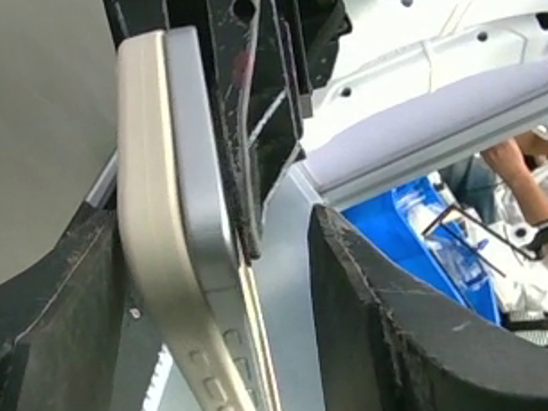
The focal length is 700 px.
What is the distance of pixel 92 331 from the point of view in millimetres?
112

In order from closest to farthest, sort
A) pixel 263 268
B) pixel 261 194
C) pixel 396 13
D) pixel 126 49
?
pixel 126 49 → pixel 261 194 → pixel 396 13 → pixel 263 268

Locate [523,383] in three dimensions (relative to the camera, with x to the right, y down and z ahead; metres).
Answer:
(0.020, 0.014, 0.060)

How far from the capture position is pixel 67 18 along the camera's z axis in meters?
0.597

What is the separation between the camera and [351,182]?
94.0 centimetres

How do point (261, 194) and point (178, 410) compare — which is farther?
point (178, 410)

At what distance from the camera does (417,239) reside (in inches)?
37.83

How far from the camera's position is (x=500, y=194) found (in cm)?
185.0

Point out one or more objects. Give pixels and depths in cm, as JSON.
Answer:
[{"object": "beige phone case", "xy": [162, 243], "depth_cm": 12.6}, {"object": "silver phone", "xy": [211, 225], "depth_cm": 12.6}]

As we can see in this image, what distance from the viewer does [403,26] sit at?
40.5 centimetres

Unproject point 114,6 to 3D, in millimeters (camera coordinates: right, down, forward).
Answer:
(-54, -68, 231)

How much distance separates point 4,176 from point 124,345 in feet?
0.475

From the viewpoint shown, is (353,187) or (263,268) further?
(353,187)

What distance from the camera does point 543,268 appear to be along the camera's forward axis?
1.732 metres

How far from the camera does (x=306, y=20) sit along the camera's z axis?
14.30 inches

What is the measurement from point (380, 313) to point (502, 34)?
1.413 ft
